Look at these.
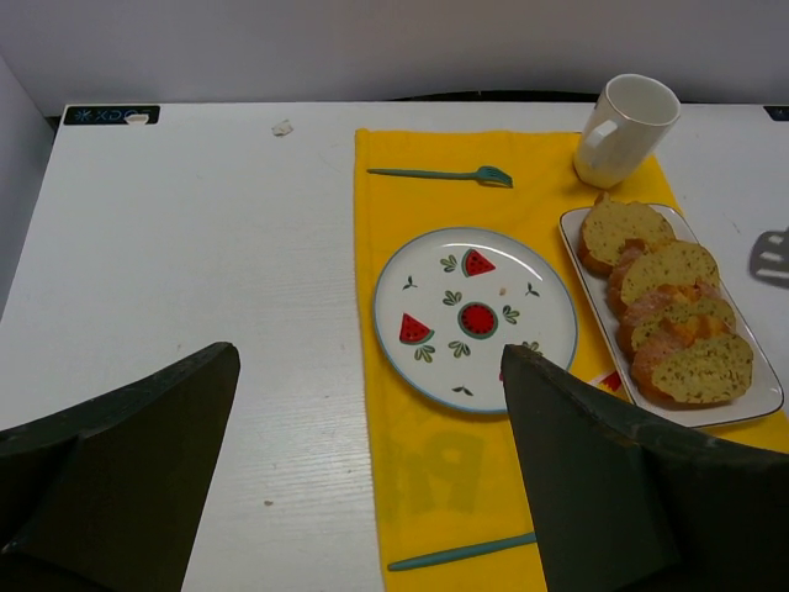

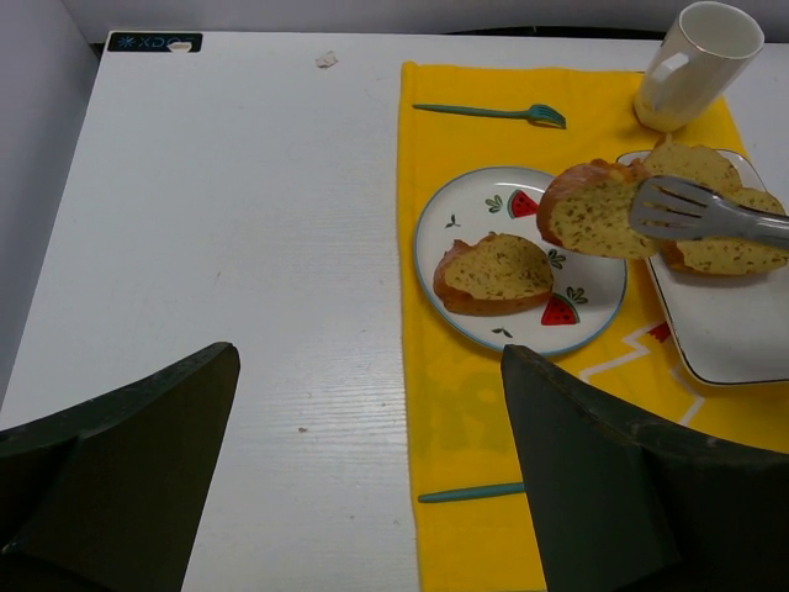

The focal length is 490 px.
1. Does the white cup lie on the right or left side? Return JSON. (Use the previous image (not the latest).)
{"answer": "right"}
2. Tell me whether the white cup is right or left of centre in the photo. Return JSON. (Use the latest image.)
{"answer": "right"}
